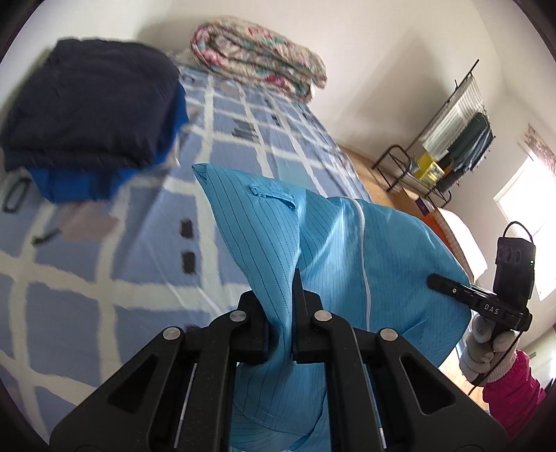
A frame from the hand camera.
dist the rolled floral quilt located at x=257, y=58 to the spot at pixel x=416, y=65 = 1.575 m
